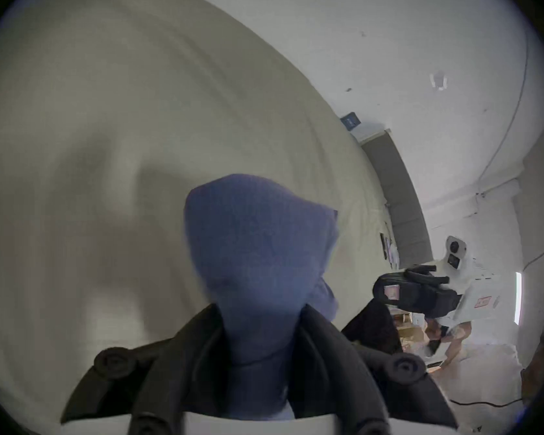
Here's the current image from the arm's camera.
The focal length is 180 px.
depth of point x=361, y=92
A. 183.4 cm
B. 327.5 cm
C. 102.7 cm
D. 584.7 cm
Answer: C.
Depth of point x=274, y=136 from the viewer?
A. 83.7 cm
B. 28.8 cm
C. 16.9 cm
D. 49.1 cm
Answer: B.
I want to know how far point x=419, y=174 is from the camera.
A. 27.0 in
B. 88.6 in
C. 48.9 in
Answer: B.
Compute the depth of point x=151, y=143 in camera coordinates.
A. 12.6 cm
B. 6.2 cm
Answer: A.
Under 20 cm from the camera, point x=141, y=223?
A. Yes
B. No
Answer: A.
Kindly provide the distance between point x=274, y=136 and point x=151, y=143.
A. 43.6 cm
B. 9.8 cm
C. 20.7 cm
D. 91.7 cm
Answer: C.
